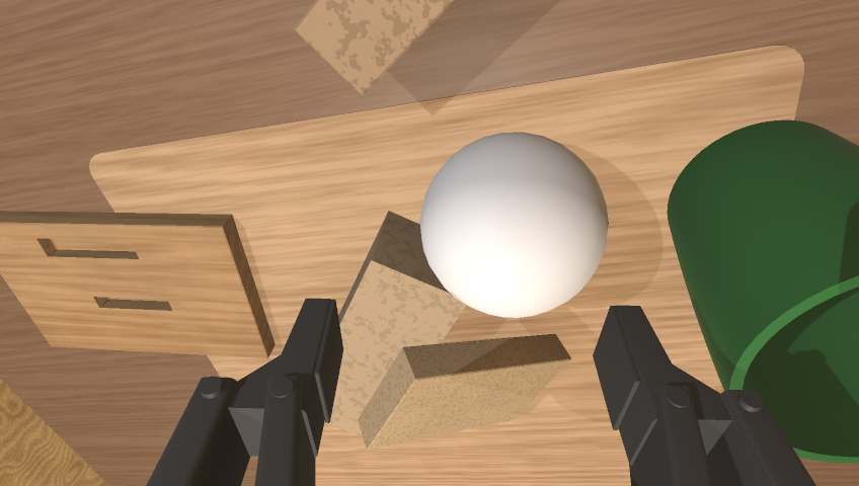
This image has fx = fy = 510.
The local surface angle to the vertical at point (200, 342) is 90 degrees.
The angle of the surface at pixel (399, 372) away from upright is 31 degrees.
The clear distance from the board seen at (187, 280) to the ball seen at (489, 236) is 10 centimeters.
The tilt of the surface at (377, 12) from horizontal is 0 degrees.
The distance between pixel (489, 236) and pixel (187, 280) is 17 centimeters.
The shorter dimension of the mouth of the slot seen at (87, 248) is 1 centimeter.
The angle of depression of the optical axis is 54 degrees.
